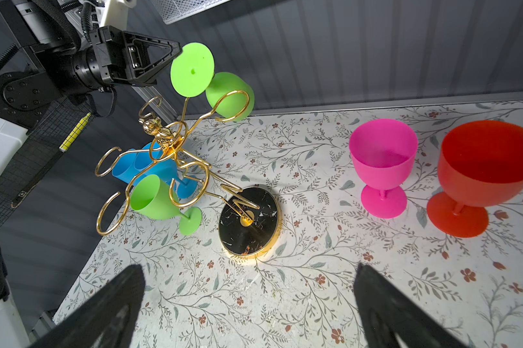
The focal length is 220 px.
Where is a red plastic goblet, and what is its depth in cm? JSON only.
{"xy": [492, 155], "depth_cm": 27.6}
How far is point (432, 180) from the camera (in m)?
0.40
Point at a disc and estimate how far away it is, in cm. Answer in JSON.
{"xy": [246, 242], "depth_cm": 46.8}
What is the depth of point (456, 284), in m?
0.31
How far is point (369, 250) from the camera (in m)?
0.38
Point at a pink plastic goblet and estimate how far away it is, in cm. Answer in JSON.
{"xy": [382, 141], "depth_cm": 34.7}
